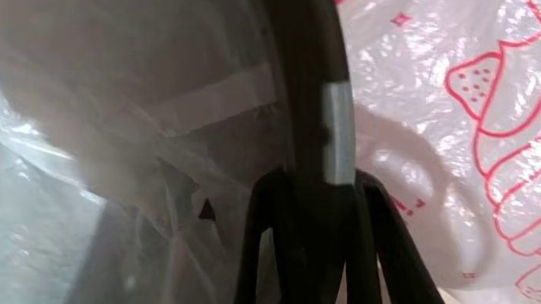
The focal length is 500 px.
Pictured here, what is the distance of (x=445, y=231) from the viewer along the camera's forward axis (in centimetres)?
27.4

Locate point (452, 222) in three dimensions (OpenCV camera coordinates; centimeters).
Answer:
(10.0, 3.9, 27.1)

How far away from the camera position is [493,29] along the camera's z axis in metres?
0.249

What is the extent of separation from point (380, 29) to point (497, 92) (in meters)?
0.068

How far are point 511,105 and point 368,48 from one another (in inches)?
3.09

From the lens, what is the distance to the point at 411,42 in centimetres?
26.2

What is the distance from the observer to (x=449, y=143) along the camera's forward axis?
0.262 meters

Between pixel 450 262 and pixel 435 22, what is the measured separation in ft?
0.444

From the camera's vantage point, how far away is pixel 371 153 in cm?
27.6

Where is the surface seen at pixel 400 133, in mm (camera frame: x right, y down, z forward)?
(69, -9, 269)

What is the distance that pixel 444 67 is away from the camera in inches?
10.17

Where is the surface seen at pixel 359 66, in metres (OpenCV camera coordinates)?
(0.047, -0.045, 0.273)

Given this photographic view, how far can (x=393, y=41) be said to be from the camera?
26.5cm

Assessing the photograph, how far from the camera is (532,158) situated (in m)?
0.253

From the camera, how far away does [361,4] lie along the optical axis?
271 millimetres
